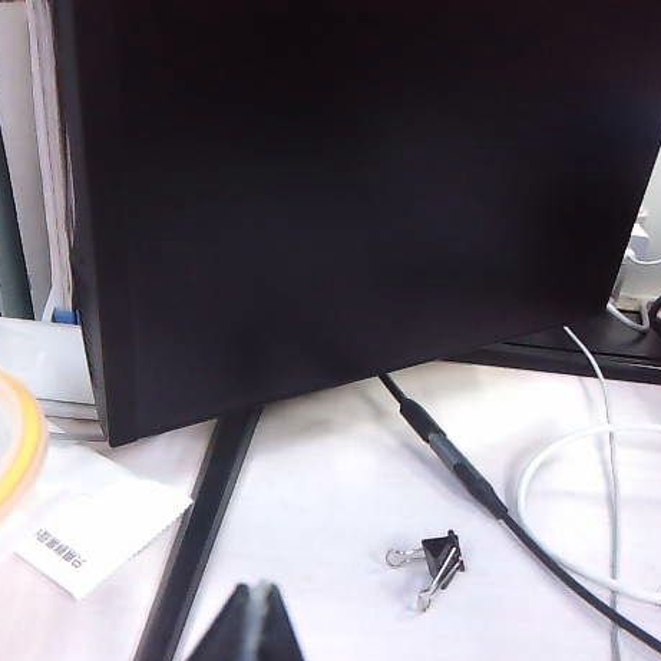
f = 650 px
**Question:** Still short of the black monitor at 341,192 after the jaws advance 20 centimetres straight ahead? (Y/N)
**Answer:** Y

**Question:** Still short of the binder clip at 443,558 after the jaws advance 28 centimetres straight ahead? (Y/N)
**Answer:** N

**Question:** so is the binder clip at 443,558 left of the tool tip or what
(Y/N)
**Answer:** N

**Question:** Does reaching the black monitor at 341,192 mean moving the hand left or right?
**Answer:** right

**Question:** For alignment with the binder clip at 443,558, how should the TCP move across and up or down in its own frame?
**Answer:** 6.3 centimetres right and 15.3 centimetres down

